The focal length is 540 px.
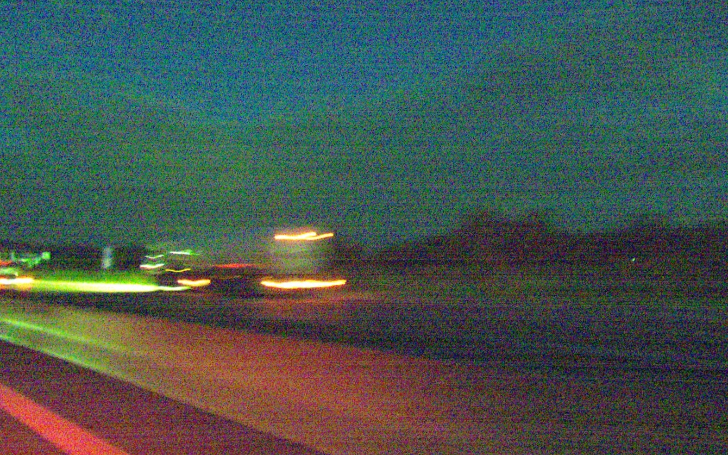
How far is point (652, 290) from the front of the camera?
22.5 meters

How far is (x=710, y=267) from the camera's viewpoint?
2316cm

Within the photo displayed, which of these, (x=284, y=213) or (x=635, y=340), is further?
(x=284, y=213)

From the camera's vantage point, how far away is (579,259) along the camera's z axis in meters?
32.2

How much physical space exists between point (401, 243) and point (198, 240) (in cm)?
1693

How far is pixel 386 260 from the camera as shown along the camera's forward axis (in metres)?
43.4

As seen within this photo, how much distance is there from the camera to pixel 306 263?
23525mm

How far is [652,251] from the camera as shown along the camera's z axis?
1139 inches

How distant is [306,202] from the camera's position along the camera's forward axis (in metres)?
23.7

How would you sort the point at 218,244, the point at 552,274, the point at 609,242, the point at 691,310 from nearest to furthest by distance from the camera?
1. the point at 691,310
2. the point at 552,274
3. the point at 218,244
4. the point at 609,242

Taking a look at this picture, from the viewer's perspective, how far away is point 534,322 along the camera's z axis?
14376 millimetres

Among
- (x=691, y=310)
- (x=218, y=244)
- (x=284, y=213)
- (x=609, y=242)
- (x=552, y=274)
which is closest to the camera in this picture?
(x=691, y=310)

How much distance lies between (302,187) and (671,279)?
648 inches

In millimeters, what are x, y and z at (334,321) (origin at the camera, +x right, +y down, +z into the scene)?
(-822, 2627, 15502)

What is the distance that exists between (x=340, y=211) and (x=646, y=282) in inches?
547

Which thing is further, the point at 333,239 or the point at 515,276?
the point at 515,276

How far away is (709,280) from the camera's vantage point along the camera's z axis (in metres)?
21.6

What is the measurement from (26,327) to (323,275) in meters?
14.1

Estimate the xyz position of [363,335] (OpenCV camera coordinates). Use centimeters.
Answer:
(0, 241, 1230)

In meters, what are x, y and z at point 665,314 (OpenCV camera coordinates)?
(9.21, 2.56, 15.88)

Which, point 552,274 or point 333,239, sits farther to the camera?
point 552,274

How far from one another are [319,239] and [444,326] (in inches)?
430

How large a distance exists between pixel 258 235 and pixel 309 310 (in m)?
8.55
